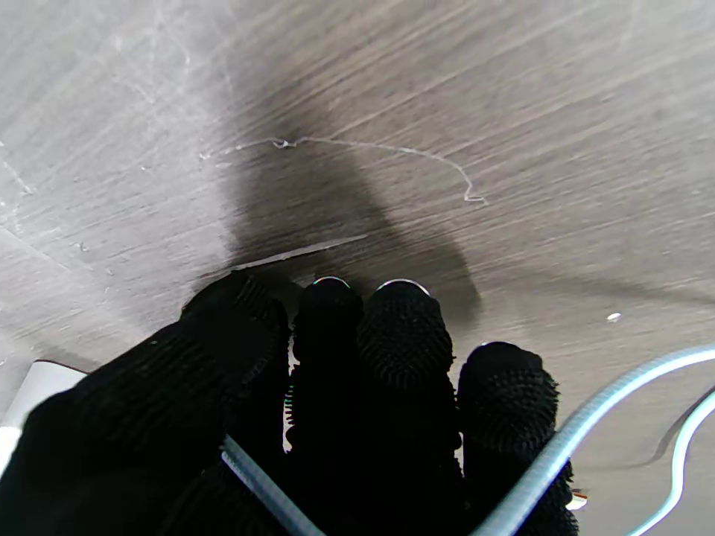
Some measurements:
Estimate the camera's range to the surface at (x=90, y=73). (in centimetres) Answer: 7.2 cm
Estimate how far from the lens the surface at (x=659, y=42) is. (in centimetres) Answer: 6.6 cm
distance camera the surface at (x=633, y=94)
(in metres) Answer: 0.072 m
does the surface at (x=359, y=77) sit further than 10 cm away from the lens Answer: no
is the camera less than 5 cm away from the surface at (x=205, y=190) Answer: no
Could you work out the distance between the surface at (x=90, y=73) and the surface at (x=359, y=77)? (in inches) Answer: 1.9 in
